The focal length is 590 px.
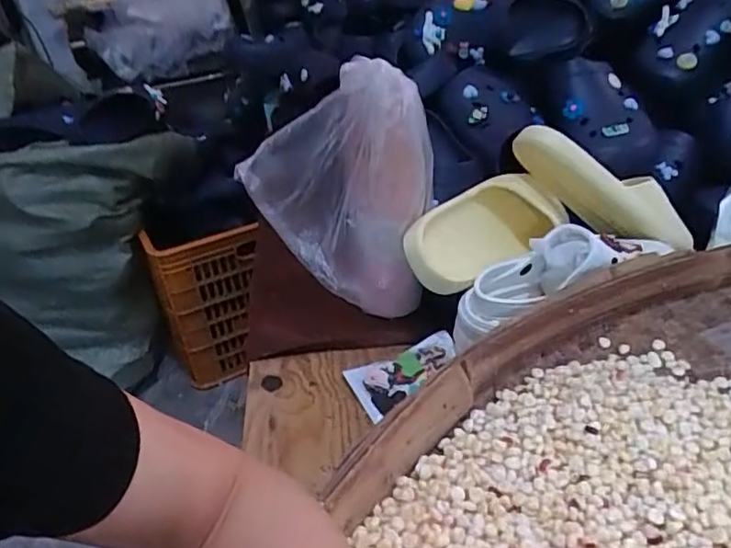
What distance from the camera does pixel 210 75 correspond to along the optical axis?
2.023 meters

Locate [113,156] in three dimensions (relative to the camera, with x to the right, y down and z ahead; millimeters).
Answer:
(-489, -227, 1139)

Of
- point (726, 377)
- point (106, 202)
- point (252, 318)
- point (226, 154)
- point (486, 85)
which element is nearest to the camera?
point (726, 377)

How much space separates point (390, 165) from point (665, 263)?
0.268m

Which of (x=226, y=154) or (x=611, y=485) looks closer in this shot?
(x=611, y=485)

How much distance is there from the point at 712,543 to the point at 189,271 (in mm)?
1082

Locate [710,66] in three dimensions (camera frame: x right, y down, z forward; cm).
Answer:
(50.9, -30.6, 86.8)

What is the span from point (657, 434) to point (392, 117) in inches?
12.71

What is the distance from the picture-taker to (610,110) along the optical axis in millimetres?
697

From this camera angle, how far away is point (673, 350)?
523 millimetres

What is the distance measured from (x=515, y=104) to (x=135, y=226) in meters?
0.839

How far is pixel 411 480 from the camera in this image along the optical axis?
41.7 centimetres

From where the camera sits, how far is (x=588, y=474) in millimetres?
409

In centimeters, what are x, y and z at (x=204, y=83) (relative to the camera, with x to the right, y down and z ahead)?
(-55.4, -65.5, 202.0)

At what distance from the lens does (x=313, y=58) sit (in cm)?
108.7

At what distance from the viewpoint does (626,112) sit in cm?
69.0

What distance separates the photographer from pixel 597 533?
1.230 ft

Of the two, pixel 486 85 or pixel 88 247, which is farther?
pixel 88 247

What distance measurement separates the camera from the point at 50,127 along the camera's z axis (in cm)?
114.3

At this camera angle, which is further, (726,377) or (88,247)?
(88,247)

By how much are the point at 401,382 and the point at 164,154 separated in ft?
2.830

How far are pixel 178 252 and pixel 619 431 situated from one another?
0.962 m

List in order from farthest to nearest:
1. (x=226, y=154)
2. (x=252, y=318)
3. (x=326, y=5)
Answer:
(x=226, y=154)
(x=326, y=5)
(x=252, y=318)
